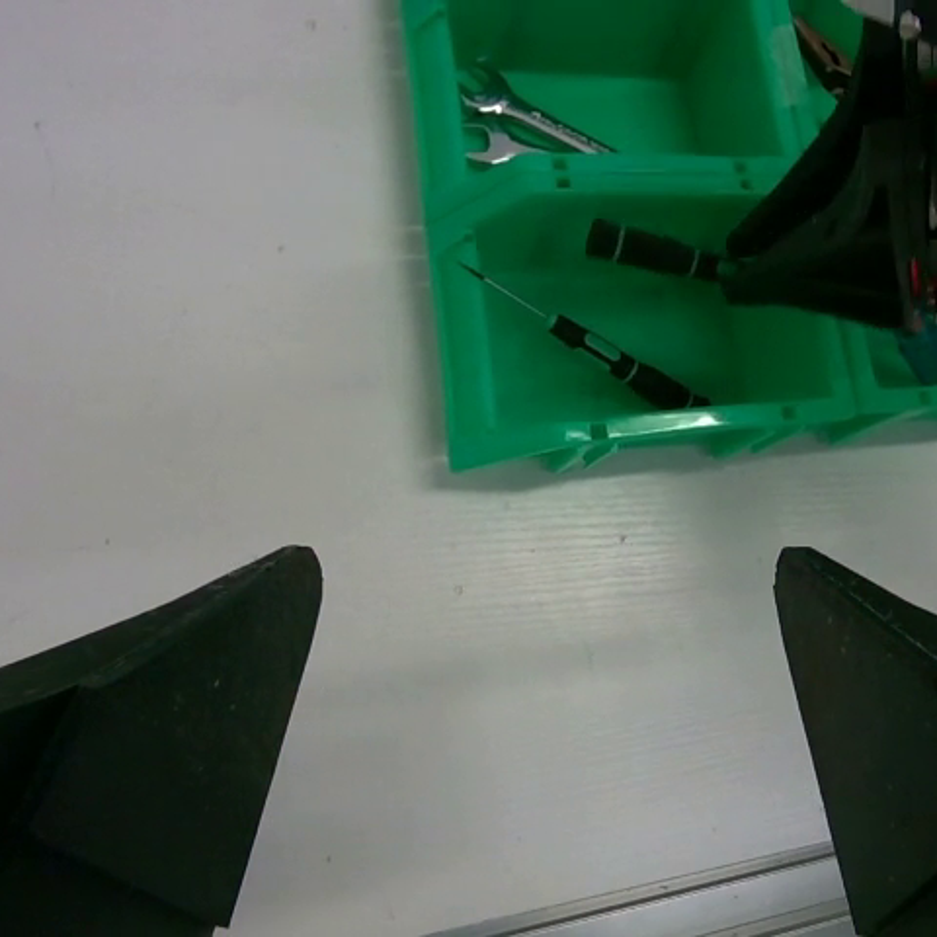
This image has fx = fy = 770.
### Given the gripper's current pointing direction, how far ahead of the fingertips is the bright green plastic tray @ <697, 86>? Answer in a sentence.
The fingertips would draw level with the bright green plastic tray @ <697, 86> after a forward move of 36.3 centimeters.

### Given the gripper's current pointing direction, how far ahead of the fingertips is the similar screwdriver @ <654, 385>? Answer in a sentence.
The fingertips would draw level with the similar screwdriver @ <654, 385> after a forward move of 19.4 centimeters.

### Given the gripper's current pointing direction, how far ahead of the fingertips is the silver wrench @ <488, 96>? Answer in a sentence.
The fingertips would draw level with the silver wrench @ <488, 96> after a forward move of 33.8 centimeters.

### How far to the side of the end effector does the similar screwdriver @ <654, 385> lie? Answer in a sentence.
I need to move sideways to line up with the similar screwdriver @ <654, 385>, and the move is 4.6 centimeters right.

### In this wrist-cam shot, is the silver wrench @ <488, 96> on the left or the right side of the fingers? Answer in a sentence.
To line up with the silver wrench @ <488, 96>, the gripper must shift left.

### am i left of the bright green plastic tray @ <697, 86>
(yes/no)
Yes.

